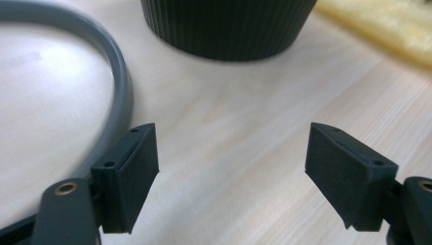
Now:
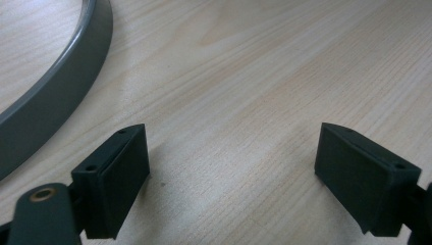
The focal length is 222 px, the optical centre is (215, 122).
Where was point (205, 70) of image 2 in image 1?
[205, 146]
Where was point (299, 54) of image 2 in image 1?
[274, 136]
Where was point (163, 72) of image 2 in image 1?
[174, 146]
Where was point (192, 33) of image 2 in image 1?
[196, 112]
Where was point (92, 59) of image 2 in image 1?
[121, 135]
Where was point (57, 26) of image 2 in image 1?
[89, 97]
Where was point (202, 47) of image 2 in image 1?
[203, 125]
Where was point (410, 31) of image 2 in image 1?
[352, 121]
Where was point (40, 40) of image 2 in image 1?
[75, 110]
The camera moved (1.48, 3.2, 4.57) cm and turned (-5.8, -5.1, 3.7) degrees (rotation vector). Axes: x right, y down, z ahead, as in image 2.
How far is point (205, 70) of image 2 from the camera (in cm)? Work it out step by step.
Same point in image 1: (205, 146)
Lens distortion: small
Without the rotation = (205, 146) rotated by (5.8, 5.1, -3.7) degrees = (226, 123)
Parallax in y = 123 - 70 = 53 px
Pixels from centre = 123 - 122 = 1 px
Depth = (focal length * move down - pixels from centre * move ahead) / parallax = (222 * 3.2 - 1 * 4.57) / 53 = (710.4 - 4.57) / 53 = 705.83 / 53 = 13.3 cm
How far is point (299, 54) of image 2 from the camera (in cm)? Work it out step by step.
Same point in image 1: (274, 136)
Lens distortion: small
Without the rotation = (274, 136) rotated by (5.8, 5.1, -3.7) degrees = (296, 109)
Parallax in y = 109 - 54 = 55 px
Pixels from centre = 109 - 122 = -13 px
Depth = (focal length * move down - pixels from centre * move ahead) / parallax = (222 * 3.2 - (-13) * 4.57) / 55 = (710.4 - (-59.41)) / 55 = 769.81 / 55 = 14.0 cm
